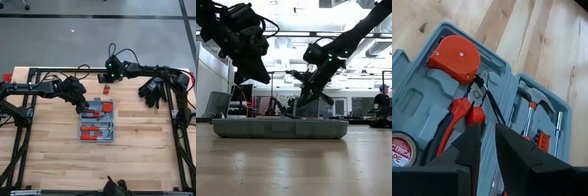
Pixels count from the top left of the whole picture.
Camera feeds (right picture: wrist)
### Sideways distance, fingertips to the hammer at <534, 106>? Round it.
From here, 3 inches to the right.

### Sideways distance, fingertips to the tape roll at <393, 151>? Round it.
From here, 3 inches to the left.

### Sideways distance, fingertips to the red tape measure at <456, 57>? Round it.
From here, 1 inch to the left.

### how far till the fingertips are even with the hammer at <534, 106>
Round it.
6 inches along the approach axis.

